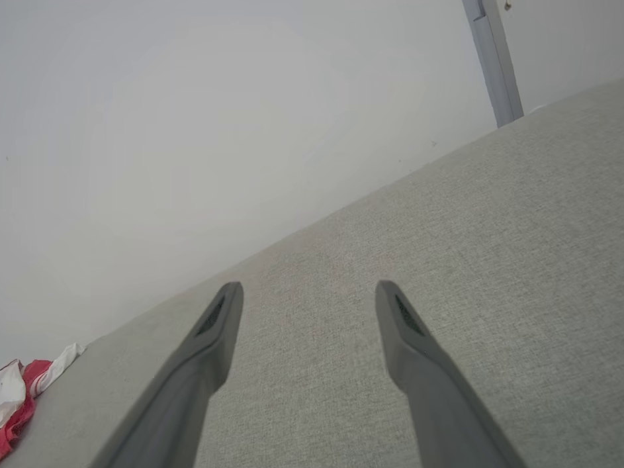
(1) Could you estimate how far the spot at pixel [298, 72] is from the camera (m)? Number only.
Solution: 0.530
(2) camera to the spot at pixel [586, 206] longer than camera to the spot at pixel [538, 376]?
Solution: Yes
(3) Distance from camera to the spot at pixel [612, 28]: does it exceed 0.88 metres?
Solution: No
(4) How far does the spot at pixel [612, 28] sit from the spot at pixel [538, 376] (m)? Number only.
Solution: 0.698
